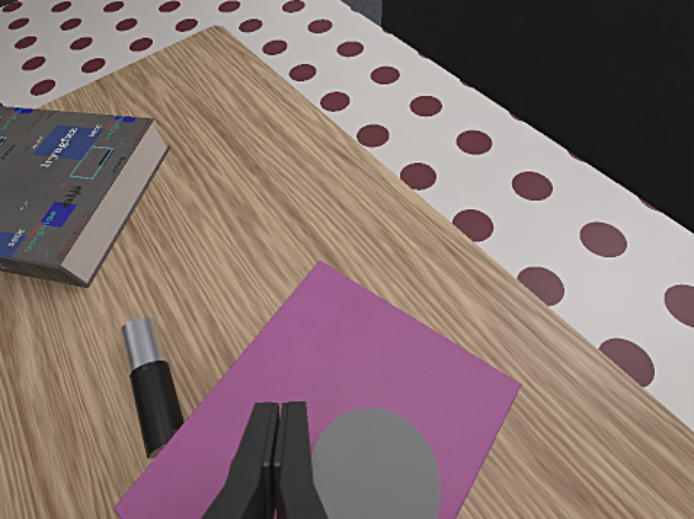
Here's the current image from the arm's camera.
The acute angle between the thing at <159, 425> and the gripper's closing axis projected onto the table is 65°.
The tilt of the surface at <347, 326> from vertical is 90°.
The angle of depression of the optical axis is 61°.
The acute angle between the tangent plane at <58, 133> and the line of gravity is 90°.
